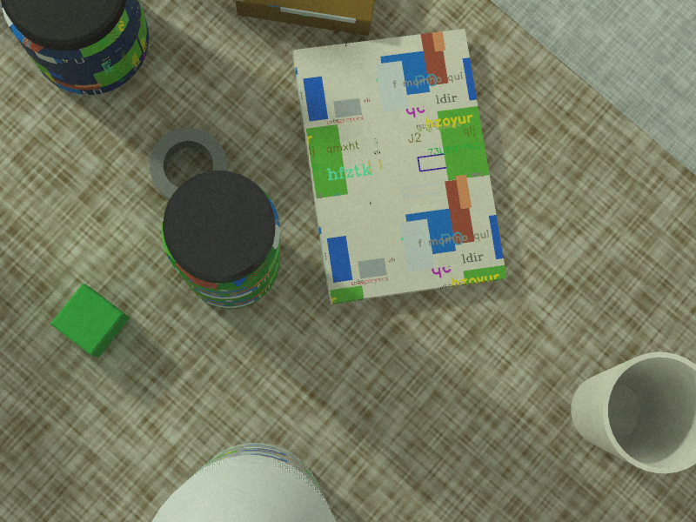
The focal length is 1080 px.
distance camera to the book at (x=398, y=166) (inches):
28
the cup at (x=642, y=411) distance from lens (inches):
28
the jar at (x=223, y=238)/the point at (x=442, y=41) farther from lens:
point at (x=442, y=41)
farther object (the point at (x=1, y=452) | the point at (x=301, y=506)):
point at (x=1, y=452)
estimated depth of the point at (x=662, y=413) (inches):
27
viewer distance to the point at (x=95, y=254) (inches):
28
